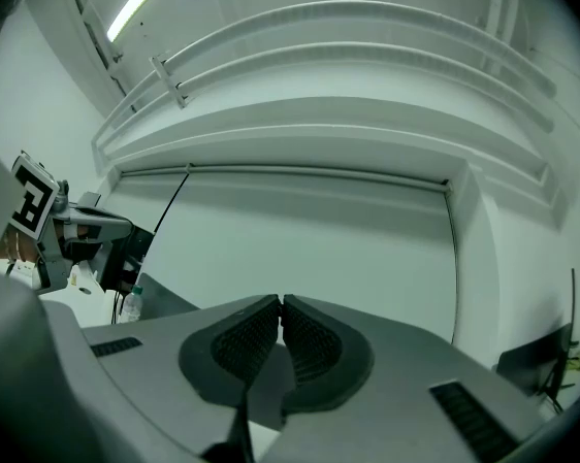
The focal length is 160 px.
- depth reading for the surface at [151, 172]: 1247mm
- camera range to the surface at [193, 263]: 737mm
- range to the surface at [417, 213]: 622mm
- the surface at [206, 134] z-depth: 898mm
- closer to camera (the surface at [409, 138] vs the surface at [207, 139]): the surface at [409, 138]
